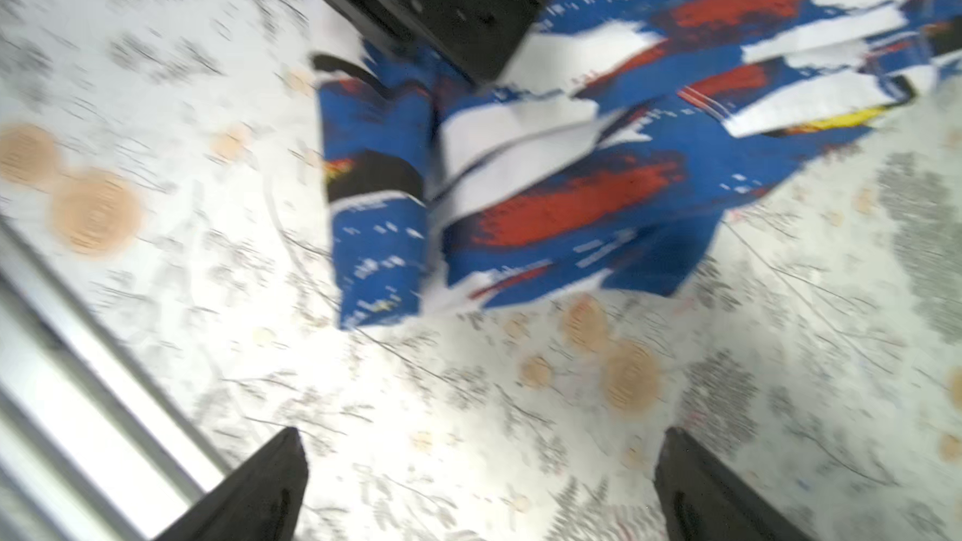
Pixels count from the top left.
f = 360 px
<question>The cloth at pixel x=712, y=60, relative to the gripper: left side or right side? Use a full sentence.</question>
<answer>Relative to the gripper, the cloth at pixel x=712, y=60 is on the right.</answer>
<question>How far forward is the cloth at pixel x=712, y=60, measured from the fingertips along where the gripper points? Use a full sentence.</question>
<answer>The remaining forward travel before the fingers are even with the cloth at pixel x=712, y=60 is 18.0 cm.</answer>
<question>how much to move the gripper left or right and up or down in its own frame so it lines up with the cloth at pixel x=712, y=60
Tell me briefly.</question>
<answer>The gripper should go 13.7 cm right and 8.0 cm up.</answer>
